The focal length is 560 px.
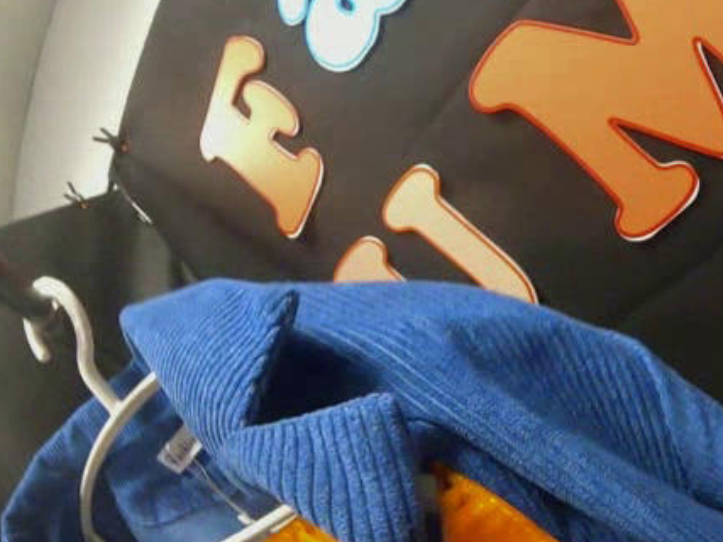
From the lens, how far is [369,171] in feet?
2.48

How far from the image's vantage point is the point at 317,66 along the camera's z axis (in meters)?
0.76

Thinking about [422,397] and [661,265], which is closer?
[422,397]

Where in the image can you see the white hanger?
(119, 459)

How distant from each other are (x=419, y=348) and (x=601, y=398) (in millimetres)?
64

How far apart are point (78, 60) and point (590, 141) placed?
49.62 inches

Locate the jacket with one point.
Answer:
(591, 442)

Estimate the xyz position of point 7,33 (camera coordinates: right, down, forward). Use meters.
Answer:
(-1.034, -0.744, 1.178)

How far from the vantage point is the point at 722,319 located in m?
0.56

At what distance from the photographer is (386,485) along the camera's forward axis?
109 mm

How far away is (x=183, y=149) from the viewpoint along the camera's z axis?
0.99m

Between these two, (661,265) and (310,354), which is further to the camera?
(661,265)

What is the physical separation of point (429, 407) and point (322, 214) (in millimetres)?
708

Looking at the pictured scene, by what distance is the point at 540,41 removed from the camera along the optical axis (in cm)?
54.6

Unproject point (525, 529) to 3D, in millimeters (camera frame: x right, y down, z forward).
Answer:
(35, 65, 103)

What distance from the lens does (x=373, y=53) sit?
0.69 metres

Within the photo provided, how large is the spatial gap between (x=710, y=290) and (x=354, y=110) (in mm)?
548

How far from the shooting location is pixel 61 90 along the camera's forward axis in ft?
4.08

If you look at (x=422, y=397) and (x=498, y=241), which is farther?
(x=498, y=241)
